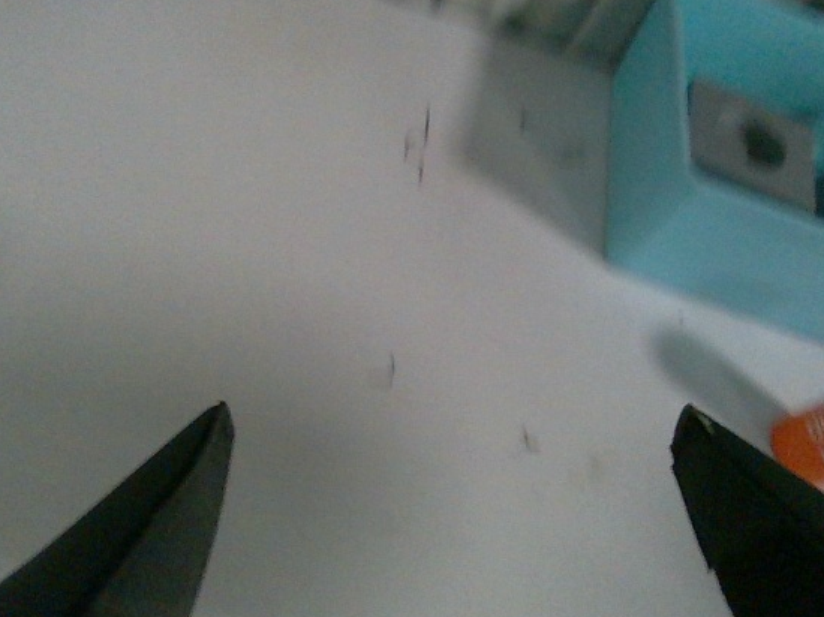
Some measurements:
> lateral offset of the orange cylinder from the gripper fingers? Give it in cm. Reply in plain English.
Maybe 24.2 centimeters to the right.
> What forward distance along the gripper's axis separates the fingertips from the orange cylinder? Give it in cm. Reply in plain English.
About 17.4 centimeters.
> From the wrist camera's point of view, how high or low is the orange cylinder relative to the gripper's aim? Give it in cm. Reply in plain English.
18.1 centimeters down in the tool frame.
